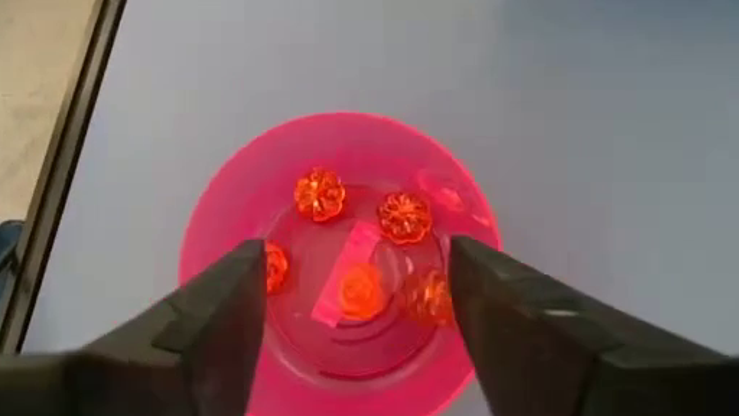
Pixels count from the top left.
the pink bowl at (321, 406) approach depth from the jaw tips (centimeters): 4
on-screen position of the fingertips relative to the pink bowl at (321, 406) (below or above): above
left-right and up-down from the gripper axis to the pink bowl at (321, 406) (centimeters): 1 to the left, then 9 down
